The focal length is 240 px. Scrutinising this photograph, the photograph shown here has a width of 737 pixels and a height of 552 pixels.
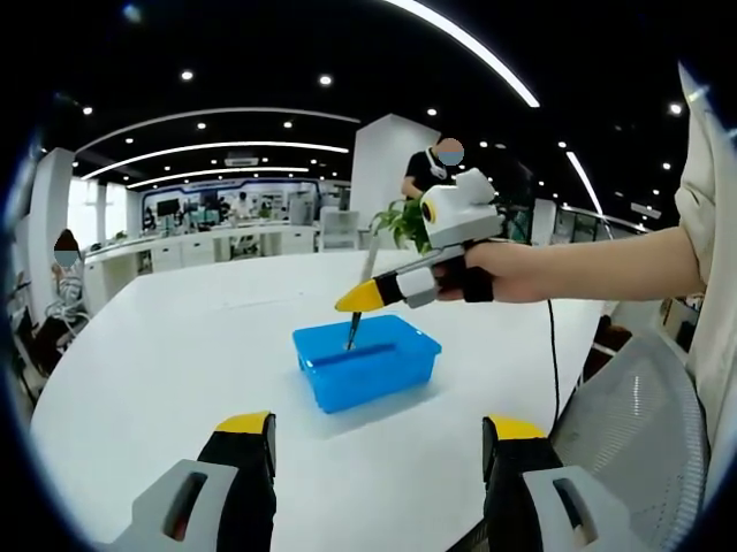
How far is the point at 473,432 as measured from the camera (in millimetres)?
228

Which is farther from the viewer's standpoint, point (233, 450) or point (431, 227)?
point (431, 227)

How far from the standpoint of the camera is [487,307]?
2.026ft

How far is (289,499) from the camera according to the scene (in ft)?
0.459

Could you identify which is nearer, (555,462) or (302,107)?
(555,462)

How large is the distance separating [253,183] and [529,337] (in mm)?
5534

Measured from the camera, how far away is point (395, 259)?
1.142m

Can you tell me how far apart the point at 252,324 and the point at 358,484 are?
363mm

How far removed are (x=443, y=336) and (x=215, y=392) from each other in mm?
390

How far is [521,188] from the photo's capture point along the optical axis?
1561mm

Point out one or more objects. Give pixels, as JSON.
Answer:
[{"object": "blue plastic container", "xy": [365, 363]}, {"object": "grey mesh chair", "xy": [644, 426]}, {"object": "white table", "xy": [174, 355]}]

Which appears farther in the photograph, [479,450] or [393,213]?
[393,213]

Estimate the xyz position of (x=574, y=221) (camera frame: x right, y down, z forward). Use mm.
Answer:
(4594, -1913, 4262)

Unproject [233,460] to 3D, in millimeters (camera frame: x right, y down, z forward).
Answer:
(-51, 55, 58)

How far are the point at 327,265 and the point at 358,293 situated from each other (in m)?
0.746

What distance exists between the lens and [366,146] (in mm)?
3161

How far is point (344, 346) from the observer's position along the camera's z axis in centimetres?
35.2

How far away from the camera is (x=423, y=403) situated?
276 mm
